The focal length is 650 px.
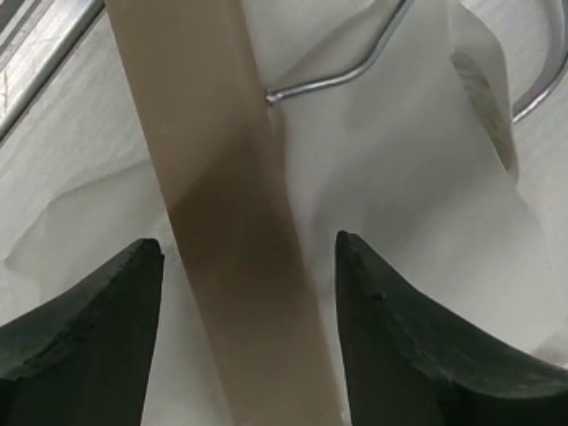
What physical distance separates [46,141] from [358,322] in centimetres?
9.8

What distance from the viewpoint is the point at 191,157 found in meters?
0.14

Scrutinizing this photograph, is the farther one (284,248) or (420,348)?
(284,248)

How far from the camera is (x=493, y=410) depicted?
0.05 meters

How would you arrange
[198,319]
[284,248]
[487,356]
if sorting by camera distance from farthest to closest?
[198,319] → [284,248] → [487,356]

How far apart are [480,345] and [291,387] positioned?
0.08 m

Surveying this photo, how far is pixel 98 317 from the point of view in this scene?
97 mm

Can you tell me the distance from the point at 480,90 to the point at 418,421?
10.7 centimetres

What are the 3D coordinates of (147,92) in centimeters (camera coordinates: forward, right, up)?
(13.9, -3.0, 2.7)

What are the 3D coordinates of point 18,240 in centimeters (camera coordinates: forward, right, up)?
(17.4, -7.2, -0.7)

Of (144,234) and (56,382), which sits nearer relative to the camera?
(56,382)

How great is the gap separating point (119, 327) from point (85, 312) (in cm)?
1.5

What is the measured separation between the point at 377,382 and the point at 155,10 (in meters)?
0.09

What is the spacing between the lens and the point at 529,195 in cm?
16.9

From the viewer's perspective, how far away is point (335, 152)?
16.0 centimetres

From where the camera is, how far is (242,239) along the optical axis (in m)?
0.15

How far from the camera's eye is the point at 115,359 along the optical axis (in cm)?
10.8

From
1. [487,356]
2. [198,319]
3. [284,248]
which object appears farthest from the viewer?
[198,319]

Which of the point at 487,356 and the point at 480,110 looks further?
the point at 480,110

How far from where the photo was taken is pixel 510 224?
0.533ft

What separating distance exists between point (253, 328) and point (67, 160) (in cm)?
6.5

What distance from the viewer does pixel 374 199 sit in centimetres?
15.8

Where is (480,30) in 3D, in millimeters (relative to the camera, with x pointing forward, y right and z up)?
(152, 47, 44)
